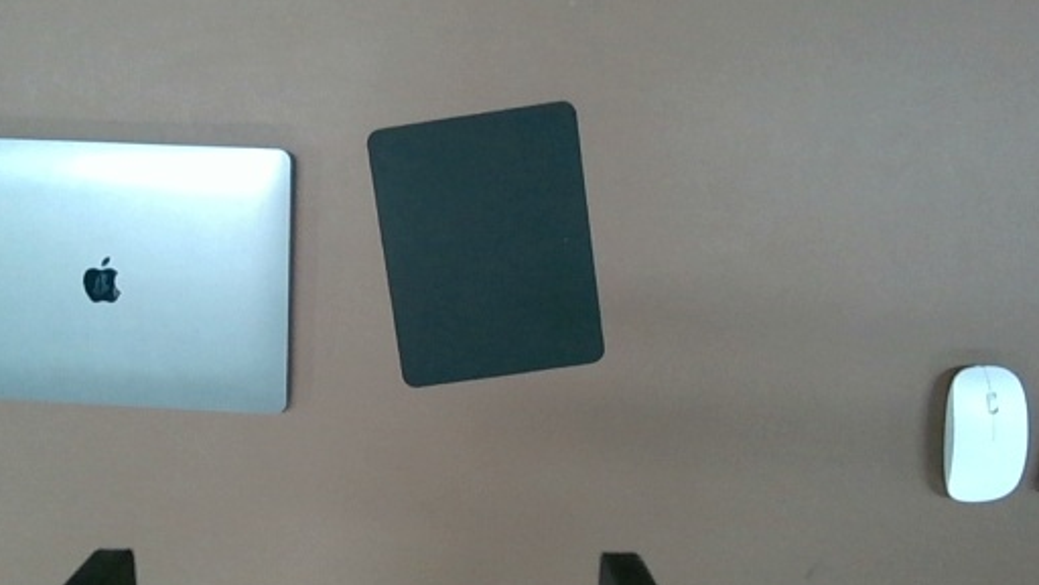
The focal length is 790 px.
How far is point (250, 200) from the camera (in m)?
0.616
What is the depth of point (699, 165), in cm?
61.3
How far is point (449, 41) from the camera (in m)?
0.605
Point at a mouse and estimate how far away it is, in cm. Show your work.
Position in the image: (989, 435)
Edges: (986, 366), (986, 500)
Apparent size = 500 - 366 = 134 px
True size ≈ 10.9 cm
Distance from the camera = focal length × true size / apparent size = 790 × 10.9 / 134 = 64.3 cm
